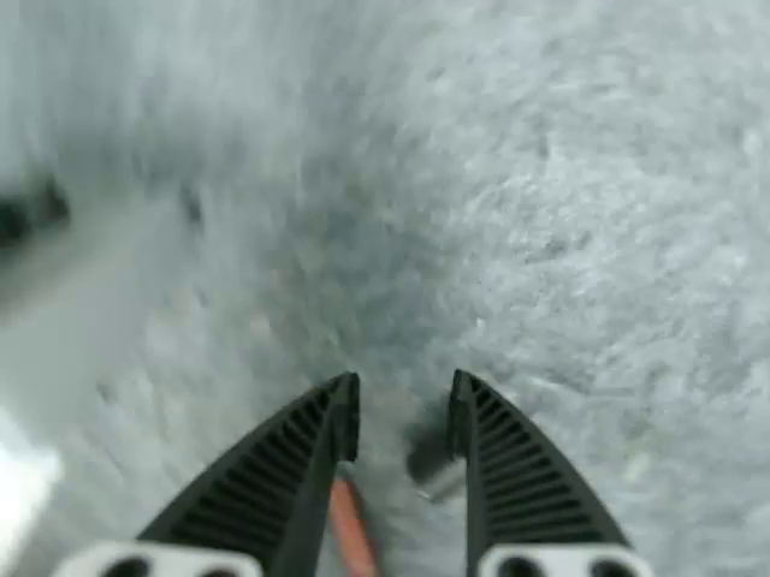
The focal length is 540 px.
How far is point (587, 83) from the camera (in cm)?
18.1
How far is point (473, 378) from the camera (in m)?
0.128
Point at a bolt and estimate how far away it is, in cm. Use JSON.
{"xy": [431, 462], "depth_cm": 17.1}
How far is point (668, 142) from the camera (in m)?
0.172
